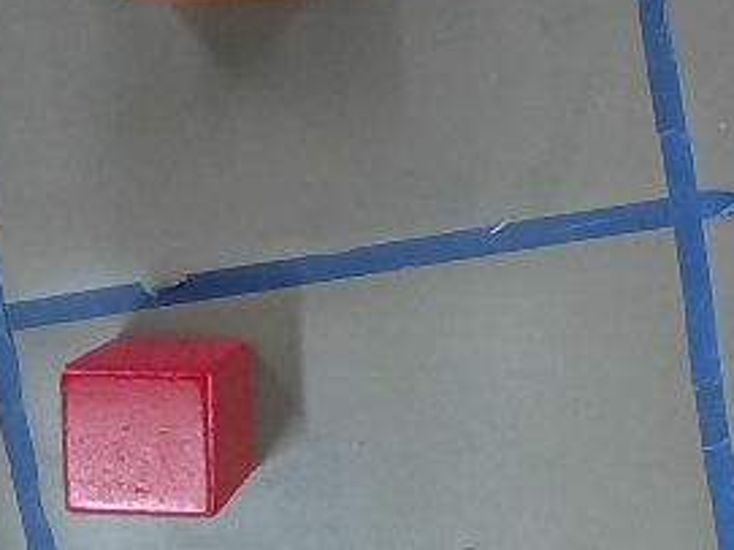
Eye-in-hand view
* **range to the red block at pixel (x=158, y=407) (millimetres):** 379
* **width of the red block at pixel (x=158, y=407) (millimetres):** 61
